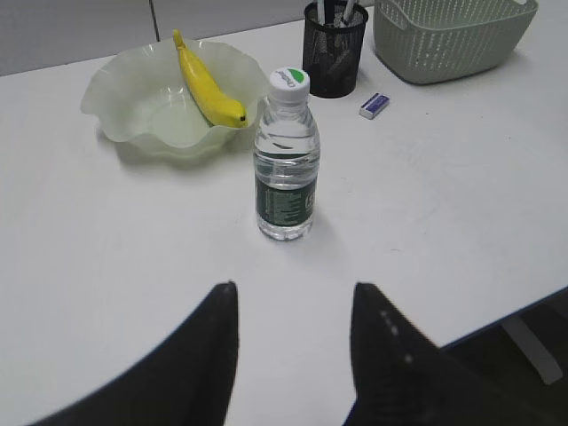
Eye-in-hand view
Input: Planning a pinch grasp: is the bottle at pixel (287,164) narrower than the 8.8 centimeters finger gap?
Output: Yes
